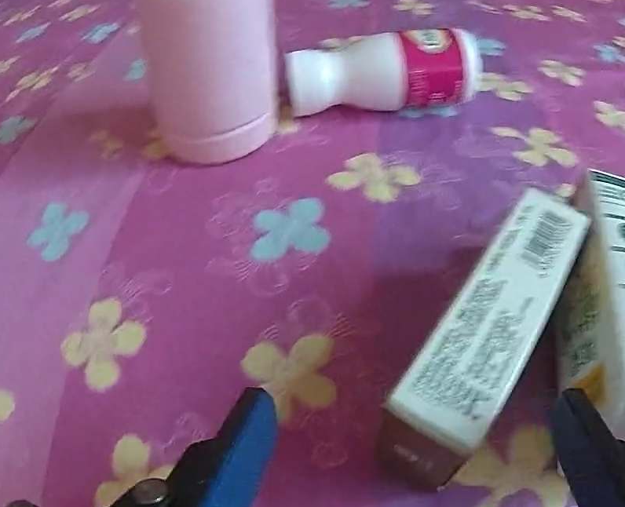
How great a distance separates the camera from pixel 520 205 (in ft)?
0.540

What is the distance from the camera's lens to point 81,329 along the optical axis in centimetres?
19.4

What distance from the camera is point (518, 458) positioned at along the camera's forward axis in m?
0.151

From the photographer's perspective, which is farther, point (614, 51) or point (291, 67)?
point (614, 51)

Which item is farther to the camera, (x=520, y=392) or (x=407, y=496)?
(x=520, y=392)

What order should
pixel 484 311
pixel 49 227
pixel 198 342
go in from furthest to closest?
pixel 49 227 > pixel 198 342 > pixel 484 311

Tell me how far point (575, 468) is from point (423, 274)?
12.7 centimetres

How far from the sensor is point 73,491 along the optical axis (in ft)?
0.489

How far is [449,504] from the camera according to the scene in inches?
5.63

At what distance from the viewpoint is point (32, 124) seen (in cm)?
30.2

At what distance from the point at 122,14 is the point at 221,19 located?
12.01 inches

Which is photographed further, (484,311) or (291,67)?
(291,67)

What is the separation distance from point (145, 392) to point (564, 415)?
14.8 cm

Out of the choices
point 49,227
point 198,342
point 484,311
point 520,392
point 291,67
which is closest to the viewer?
point 484,311

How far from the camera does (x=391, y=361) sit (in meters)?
0.180

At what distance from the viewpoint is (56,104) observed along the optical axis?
315 millimetres

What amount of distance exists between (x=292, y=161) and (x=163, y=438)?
0.509 feet

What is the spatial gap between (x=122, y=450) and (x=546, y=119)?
0.997 feet

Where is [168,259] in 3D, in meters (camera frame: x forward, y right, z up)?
(0.217, -0.067, -0.002)

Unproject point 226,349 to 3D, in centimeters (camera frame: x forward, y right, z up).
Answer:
(18.6, -3.5, -3.7)

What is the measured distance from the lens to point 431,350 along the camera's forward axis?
12.8 centimetres

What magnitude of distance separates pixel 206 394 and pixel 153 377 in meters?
0.024

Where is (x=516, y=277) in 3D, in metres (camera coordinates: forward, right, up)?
(0.142, 0.064, -0.007)
